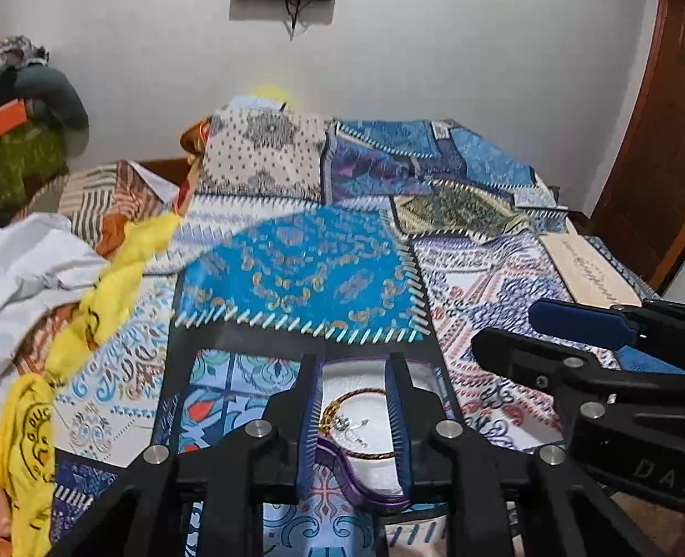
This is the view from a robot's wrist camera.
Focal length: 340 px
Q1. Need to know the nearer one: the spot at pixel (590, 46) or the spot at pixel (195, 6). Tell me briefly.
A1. Closer: the spot at pixel (195, 6)

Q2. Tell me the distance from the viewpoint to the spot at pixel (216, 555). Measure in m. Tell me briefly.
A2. Around 0.041 m.

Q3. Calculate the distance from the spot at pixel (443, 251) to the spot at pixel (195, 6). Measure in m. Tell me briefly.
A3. Somewhere around 1.396 m.

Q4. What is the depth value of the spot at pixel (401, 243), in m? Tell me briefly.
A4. Maybe 0.381 m.

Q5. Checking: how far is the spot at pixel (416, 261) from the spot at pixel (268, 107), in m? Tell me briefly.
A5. approx 0.495 m

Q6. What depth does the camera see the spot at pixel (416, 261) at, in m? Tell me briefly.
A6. Roughly 0.352 m from the viewpoint.

